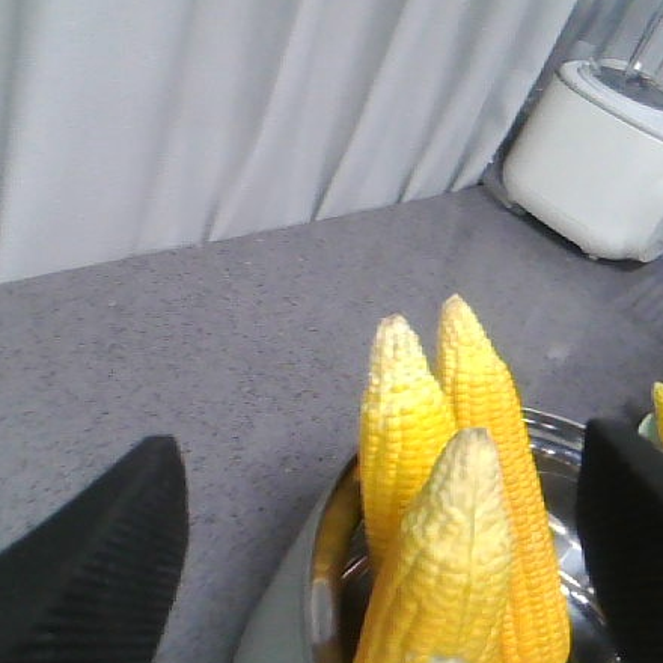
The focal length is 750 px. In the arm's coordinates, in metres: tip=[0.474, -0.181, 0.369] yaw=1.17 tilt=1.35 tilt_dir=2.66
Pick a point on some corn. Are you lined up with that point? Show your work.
Corn: at (439, 592)
Spot straight below the gripper: below the image
Error right in the image ≈ 0.061 m
Error up in the image ≈ 0.058 m
Image right, in the arm's axes = (cos(yaw), sin(yaw)) = (cos(1.17), sin(1.17)) = (0.390, 0.921)
Image up, in the arm's axes = (-sin(yaw), cos(yaw)) = (-0.921, 0.390)
Move = error right * image right + error up * image up = 0.061 * (0.390, 0.921) + 0.058 * (-0.921, 0.390) = (-0.030, 0.079) m
New position = tip + move = (0.474, -0.181) + (-0.030, 0.079) = (0.444, -0.102) m
Length of the move = sqrt((-0.030)^2 + 0.079^2) = 0.085 m
Lined up (within 0.02 m)? 0.085 >= 0.02, so no
